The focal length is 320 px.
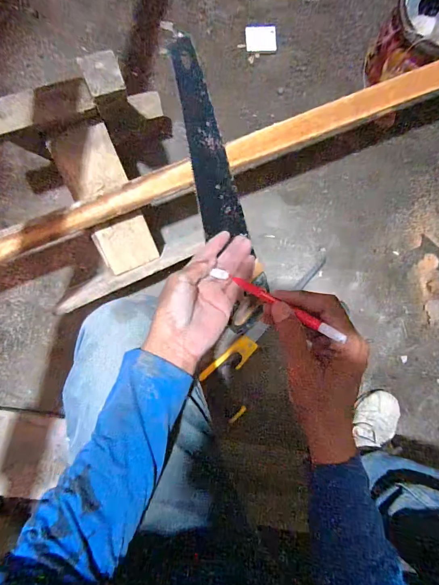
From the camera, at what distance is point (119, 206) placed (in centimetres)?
50.0

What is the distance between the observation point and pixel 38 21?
2.181ft

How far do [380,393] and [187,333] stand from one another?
0.55 m

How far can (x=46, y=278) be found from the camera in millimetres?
671

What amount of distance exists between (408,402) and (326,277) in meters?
0.34

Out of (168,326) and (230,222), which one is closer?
(168,326)

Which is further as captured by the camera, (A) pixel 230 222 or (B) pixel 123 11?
(B) pixel 123 11

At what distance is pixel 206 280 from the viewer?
392mm

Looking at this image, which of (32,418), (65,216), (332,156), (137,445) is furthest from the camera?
(332,156)

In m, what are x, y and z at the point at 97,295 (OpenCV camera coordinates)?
(-0.205, 0.005, 0.543)

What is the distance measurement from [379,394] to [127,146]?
2.444ft

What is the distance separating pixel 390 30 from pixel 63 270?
2.657ft

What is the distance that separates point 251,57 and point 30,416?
0.89m

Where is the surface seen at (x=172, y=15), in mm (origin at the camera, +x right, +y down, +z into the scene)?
(-100, -596, 697)

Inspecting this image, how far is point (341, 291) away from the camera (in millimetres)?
735

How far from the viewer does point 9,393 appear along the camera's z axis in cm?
65.7

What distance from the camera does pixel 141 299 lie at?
1.378 feet

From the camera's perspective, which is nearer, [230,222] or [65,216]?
[65,216]

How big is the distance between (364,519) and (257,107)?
2.456ft

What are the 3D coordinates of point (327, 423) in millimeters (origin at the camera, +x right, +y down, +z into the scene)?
(98, 118, 292)

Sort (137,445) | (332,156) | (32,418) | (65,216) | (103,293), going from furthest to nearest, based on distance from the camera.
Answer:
(332,156)
(32,418)
(103,293)
(65,216)
(137,445)

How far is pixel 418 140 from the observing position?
743 millimetres

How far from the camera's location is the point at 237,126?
28.02 inches
